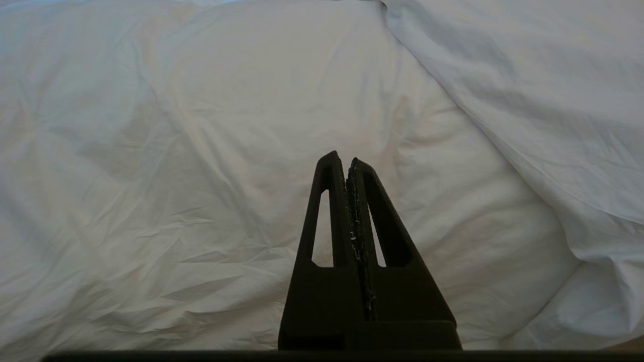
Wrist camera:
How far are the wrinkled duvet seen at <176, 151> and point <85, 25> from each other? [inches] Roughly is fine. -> 10 in.
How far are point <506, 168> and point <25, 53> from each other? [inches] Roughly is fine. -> 25 in.
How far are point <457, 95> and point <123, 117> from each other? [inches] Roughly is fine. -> 16 in.
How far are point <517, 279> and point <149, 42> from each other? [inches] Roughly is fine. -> 22 in.
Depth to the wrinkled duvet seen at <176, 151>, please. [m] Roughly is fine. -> 0.39 m.
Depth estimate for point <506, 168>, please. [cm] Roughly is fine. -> 34 cm.
